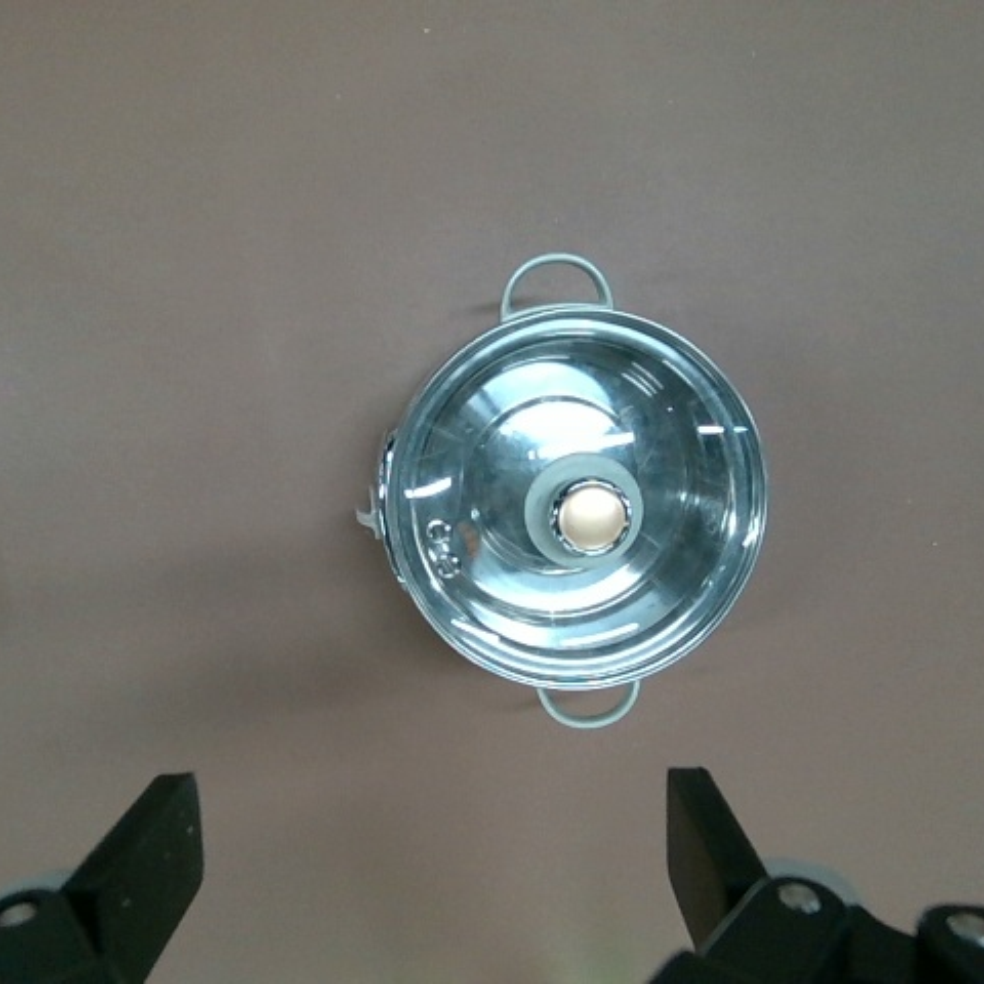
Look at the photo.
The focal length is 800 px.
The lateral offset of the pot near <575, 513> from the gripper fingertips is 6.3 cm right.
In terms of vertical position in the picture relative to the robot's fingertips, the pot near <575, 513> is further up.
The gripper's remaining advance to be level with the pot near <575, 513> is 28.4 cm.
